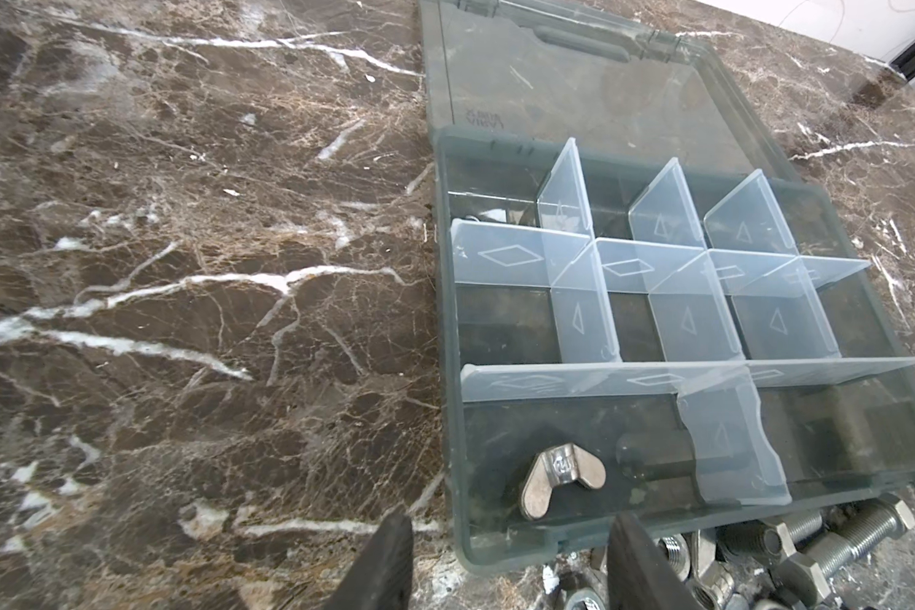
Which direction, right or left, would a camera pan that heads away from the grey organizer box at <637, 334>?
left
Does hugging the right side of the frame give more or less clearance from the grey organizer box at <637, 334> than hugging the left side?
less
